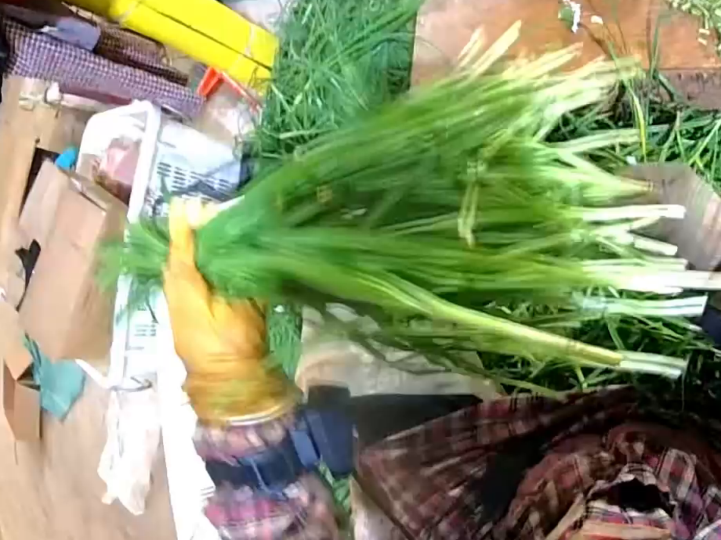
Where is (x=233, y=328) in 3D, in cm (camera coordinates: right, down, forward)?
(-7.5, 3.5, 27.9)

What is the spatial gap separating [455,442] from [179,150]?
890 millimetres

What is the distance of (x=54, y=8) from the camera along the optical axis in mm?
691

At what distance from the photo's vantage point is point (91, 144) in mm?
1139

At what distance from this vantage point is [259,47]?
3.491 feet

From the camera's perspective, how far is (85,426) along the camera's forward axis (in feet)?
5.50

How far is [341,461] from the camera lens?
32.6 cm

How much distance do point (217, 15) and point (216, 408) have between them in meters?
0.94

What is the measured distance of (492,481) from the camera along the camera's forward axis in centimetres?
38.6

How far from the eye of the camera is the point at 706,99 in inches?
16.98

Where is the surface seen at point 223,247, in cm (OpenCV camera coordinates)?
(-8.3, -1.3, 28.3)

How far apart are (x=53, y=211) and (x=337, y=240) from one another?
38.06 inches

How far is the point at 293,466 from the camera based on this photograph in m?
0.30

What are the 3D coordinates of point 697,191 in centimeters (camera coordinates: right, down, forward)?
(22.8, -5.2, 26.7)

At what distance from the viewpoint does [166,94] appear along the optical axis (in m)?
0.87

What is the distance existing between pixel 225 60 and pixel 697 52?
38.88 inches

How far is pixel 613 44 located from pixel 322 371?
47.2 centimetres

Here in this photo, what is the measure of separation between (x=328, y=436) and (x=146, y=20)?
3.026 ft
